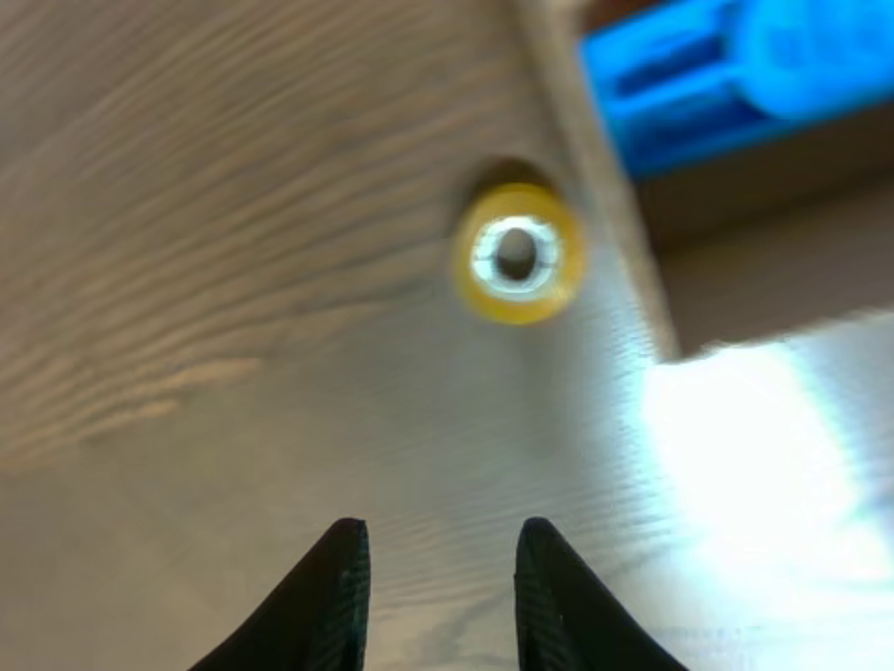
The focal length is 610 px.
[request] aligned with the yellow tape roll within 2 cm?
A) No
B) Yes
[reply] A)
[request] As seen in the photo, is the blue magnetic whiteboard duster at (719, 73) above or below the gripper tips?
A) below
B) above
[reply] B)
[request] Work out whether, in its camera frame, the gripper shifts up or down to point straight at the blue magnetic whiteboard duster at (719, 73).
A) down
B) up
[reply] B)
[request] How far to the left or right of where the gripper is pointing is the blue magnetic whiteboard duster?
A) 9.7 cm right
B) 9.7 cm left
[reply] A)
